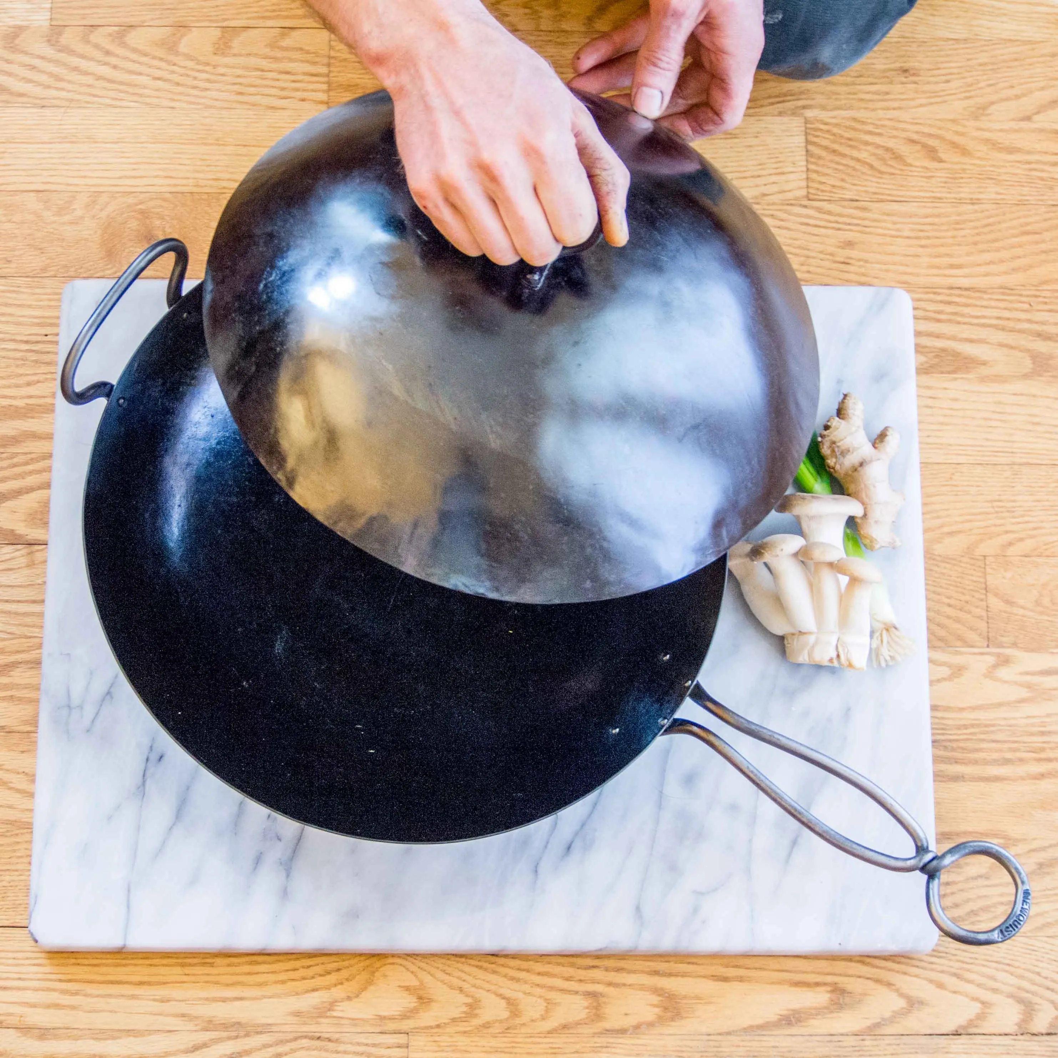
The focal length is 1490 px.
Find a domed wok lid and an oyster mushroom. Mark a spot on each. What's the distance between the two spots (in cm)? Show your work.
Domed wok lid: pixel (513, 367), depth ≈ 64.2 cm
Oyster mushroom: pixel (790, 589), depth ≈ 96.1 cm
Difference in the image plane ≈ 20.7 cm
Depth difference = 96.1 - 64.2 = 31.9 cm
Distance = √(difference in the image plane² + depth difference²) = √(20.7² + 31.9²) = 38.0 cm
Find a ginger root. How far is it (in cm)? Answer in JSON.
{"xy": [863, 471], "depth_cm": 98.7}
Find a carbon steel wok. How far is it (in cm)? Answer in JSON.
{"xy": [380, 647], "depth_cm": 87.4}
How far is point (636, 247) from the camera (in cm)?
65.5
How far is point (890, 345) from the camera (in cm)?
104.5
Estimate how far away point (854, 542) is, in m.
0.992
